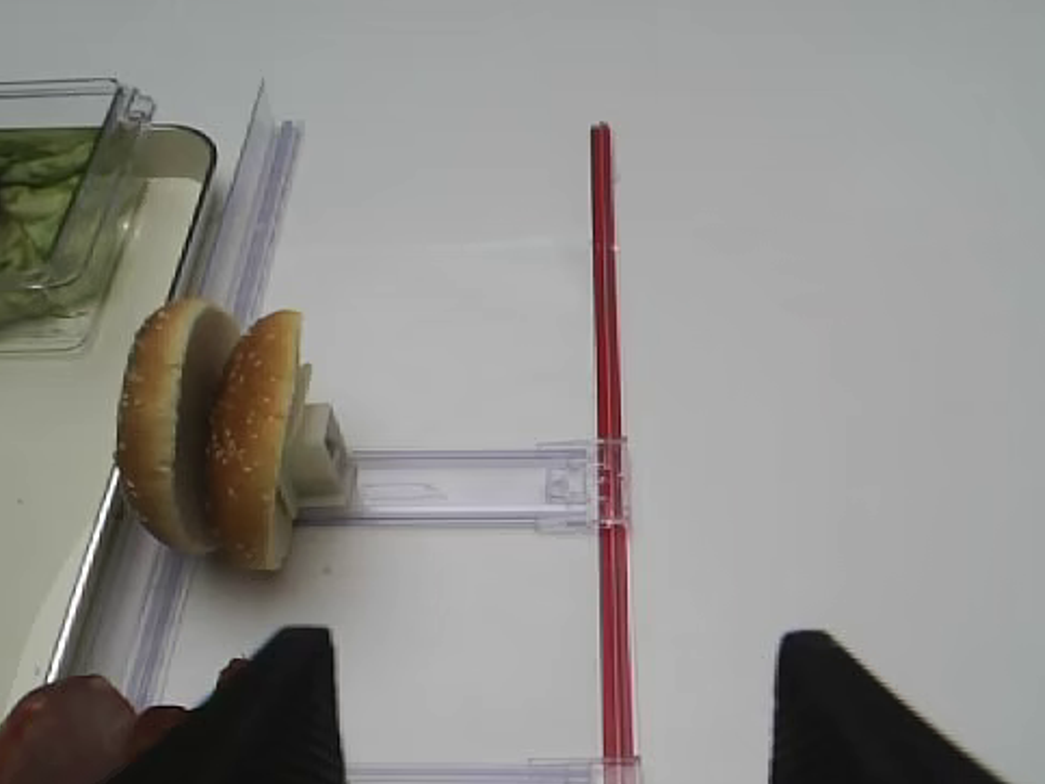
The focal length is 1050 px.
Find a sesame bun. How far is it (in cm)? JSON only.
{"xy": [184, 343], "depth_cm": 34.1}
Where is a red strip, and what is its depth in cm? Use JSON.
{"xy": [617, 665], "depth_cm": 36.9}
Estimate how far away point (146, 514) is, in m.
0.34
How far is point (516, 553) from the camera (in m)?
0.40
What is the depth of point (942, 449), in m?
0.42
